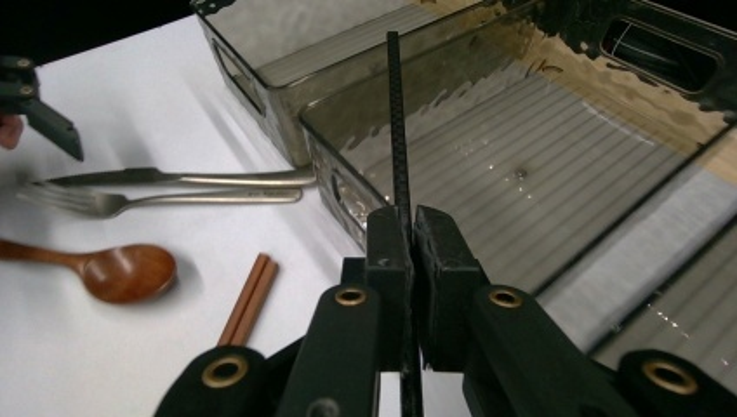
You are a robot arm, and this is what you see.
The point at <82, 264> — depth (millimetres)? Reply in plain English.
=> Maybe 236 millimetres.
The point at <626, 152> — depth (millimetres)? Reply in plain English.
=> Maybe 282 millimetres.
The point at <524, 157> — depth (millimetres)? Reply in plain English.
=> Maybe 284 millimetres.
The point at <657, 277> — depth (millimetres)? Reply in plain English.
=> Maybe 221 millimetres.
